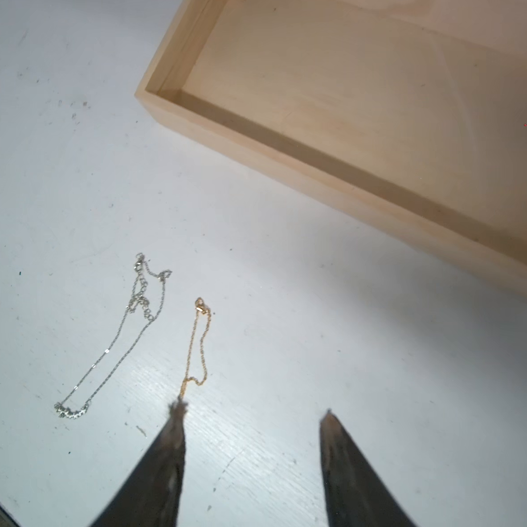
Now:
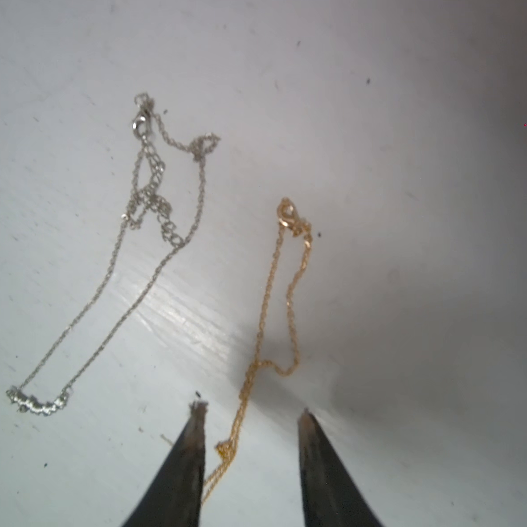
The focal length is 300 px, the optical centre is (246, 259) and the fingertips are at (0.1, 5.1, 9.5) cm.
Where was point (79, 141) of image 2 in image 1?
[110, 273]
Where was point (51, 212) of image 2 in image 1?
[92, 305]
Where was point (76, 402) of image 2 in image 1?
[92, 409]
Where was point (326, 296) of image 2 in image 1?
[218, 343]
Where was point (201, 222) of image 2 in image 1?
[162, 308]
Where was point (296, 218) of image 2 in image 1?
[204, 306]
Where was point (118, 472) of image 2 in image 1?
[110, 453]
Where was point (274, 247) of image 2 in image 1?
[194, 319]
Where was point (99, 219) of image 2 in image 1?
[115, 308]
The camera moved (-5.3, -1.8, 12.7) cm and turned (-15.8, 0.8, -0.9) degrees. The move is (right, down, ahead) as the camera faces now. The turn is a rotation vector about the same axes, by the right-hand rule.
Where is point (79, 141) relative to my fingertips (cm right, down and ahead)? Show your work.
Same point in image 1: (110, 273)
Lens distortion: small, but non-square pixels can throw off triangulation
Estimated depth ~ 11.4 cm
Right of the camera ~ -6.3 cm
Down from the camera ~ -4.2 cm
From the fingertips = (right, down, depth) - fingertips = (-6.3, -4.2, 11.4) - (0.1, 5.1, 9.5) = (-6.4, -9.3, 1.9) cm
Would closing now pinch that exact spot? no
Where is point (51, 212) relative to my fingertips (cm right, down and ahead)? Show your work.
Same point in image 1: (92, 305)
Lens distortion: small
Corrected for the turn = (92, 305) rotated by (15.8, -0.8, 0.9) degrees = (87, 219)
Parallax in x = 87 - 51 = 36 px
Pixels from centre = 87 - 246 = -159 px
Depth = (focal length * move right - pixels from centre * move ahead) / parallax = (300 * (-5.3) - (-159) * 12.7) / 36 = (-1590 - (-2019.3)) / 36 = 429.3 / 36 = 11.9 cm
Right of the camera ~ -7.7 cm
Down from the camera ~ -1.7 cm
From the fingertips = (right, down, depth) - fingertips = (-7.7, -1.7, 11.9) - (0.1, 5.1, 9.5) = (-7.8, -6.8, 2.4) cm
Would closing now pinch that exact spot? no
